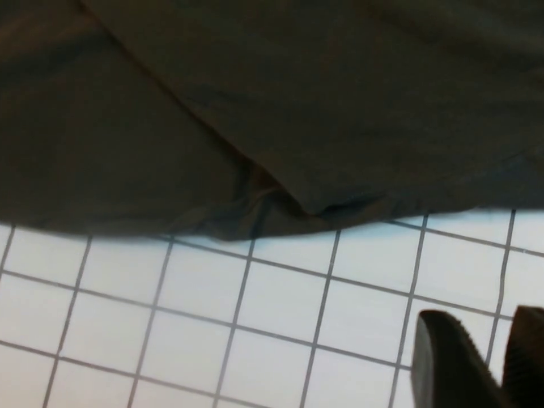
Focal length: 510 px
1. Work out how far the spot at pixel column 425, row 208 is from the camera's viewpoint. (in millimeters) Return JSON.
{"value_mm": 292}
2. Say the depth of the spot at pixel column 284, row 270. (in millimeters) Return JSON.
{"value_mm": 298}
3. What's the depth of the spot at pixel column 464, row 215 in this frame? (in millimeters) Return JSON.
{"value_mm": 291}
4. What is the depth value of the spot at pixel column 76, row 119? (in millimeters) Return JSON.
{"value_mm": 331}
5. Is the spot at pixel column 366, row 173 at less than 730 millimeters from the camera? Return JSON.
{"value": true}
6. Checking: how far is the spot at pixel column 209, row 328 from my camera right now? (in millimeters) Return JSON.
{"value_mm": 298}
